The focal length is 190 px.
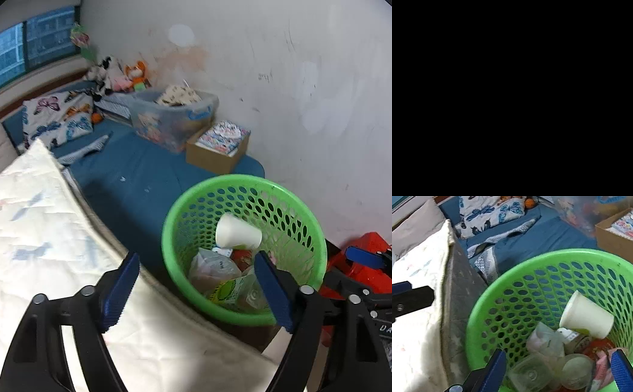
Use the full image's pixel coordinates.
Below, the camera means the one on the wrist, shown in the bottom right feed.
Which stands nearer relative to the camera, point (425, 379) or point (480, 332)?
point (425, 379)

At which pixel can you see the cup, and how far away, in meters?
[586,319], 0.308 meters

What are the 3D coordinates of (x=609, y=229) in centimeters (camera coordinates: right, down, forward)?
(38.3, -27.4, 67.0)

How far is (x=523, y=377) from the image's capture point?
223 millimetres

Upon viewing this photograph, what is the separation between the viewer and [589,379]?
10.71 inches

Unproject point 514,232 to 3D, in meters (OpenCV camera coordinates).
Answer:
(0.000, -0.375, 1.125)

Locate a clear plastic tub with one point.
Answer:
[529,377]

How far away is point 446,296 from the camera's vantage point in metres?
0.33

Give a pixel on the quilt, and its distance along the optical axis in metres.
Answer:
(416,326), 0.287 metres

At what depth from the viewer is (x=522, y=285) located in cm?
35.3

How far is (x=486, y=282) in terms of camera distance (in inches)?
36.77

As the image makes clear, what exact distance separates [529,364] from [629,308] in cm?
17.7

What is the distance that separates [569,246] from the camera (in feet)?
2.64

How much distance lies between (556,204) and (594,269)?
0.81 m

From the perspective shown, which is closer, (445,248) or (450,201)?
(445,248)

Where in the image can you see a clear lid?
[577,376]

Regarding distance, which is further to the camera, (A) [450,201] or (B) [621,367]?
(A) [450,201]

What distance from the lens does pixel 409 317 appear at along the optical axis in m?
0.32

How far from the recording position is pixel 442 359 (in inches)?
8.51

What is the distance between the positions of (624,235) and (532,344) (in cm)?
55.7

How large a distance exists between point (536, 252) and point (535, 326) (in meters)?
0.55
